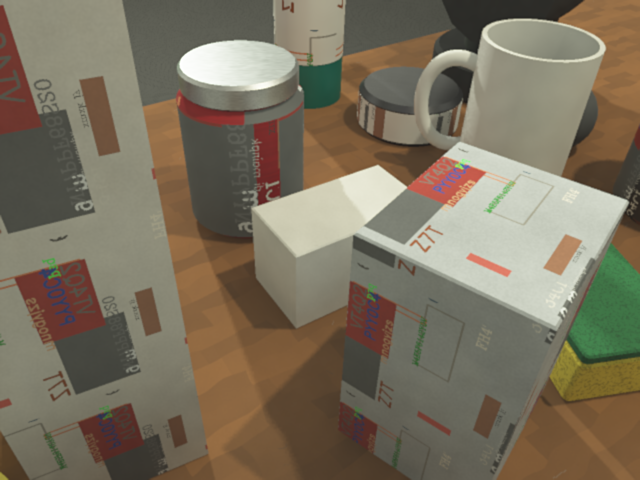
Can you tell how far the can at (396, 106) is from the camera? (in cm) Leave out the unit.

43.6

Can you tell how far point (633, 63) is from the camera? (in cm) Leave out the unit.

60.2

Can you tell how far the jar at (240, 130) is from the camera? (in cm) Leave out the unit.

30.7

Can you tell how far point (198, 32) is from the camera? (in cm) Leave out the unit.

266.2

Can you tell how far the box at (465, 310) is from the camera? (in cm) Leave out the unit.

17.1

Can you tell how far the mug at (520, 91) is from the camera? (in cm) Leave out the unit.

34.0

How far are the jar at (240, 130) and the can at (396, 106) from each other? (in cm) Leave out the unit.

17.0

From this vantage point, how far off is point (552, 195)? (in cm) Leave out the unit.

20.3

